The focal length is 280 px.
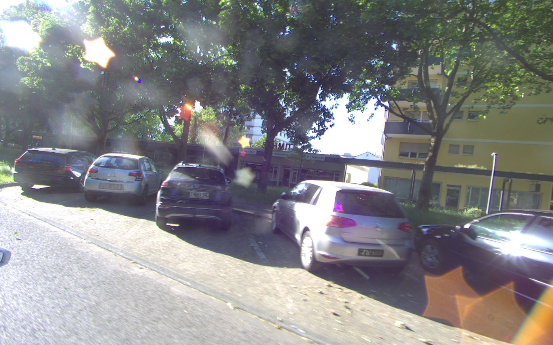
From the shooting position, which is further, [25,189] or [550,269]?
[25,189]

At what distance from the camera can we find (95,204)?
27.7 ft

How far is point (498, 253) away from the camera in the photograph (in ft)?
13.6

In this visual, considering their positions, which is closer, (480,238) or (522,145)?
(480,238)

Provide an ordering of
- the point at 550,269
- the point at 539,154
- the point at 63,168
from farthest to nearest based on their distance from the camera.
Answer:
the point at 539,154 > the point at 63,168 > the point at 550,269

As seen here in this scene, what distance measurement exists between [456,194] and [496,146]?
4730 millimetres

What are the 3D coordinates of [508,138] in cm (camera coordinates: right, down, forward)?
(1824, -318, 2245)

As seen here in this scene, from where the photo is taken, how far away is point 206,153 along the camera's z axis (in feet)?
116

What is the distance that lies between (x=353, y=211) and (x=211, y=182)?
10.7ft

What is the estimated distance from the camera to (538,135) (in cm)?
2159

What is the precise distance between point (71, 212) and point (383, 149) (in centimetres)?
2527

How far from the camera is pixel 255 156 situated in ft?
103

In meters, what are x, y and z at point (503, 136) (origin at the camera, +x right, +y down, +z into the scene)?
(17.95, -3.39, 22.64)

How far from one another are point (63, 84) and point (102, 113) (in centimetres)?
403

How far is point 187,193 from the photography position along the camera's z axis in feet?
19.9

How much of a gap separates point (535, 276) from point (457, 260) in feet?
4.13

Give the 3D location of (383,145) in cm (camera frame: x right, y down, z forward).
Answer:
(1005, -313, 2694)

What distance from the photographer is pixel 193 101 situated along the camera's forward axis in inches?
465

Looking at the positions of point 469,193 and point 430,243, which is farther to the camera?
point 469,193

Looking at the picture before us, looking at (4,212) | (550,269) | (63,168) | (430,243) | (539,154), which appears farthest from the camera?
(539,154)

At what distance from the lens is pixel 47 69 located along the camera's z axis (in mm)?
19153

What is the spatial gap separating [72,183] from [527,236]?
11841 millimetres

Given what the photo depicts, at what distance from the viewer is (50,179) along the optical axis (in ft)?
29.8
